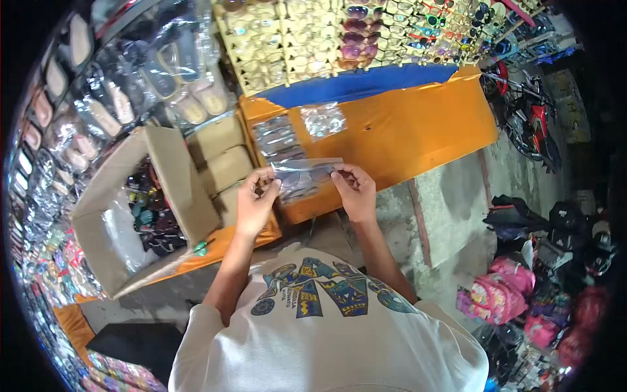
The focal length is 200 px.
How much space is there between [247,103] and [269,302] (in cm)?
64.9

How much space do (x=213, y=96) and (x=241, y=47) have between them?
172 millimetres

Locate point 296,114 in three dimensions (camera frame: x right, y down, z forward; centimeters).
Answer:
(-7.6, -32.5, 70.6)

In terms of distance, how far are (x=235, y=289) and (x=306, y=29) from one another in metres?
0.703

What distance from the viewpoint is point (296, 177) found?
42.7 centimetres

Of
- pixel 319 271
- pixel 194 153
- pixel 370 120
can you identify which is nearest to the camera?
pixel 319 271

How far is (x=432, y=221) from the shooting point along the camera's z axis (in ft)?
4.767

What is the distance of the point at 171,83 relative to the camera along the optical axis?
0.997 ft

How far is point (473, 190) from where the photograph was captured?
1.455 metres

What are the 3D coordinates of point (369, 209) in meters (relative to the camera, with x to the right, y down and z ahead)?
(0.106, 0.017, 0.392)

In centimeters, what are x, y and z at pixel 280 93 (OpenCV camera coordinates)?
(-13.3, -39.3, 64.8)

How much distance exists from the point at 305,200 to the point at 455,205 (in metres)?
1.455

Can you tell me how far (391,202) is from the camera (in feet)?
4.981

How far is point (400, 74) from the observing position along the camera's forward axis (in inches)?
28.20

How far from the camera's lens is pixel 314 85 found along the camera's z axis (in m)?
0.673

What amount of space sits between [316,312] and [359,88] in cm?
80.8

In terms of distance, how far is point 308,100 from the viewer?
0.693 meters

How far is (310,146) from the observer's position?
0.721m

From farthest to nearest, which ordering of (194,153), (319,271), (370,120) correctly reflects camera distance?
(370,120)
(194,153)
(319,271)

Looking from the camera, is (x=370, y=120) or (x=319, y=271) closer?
(x=319, y=271)

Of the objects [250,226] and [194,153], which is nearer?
[250,226]

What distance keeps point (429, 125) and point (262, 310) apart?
0.966 m
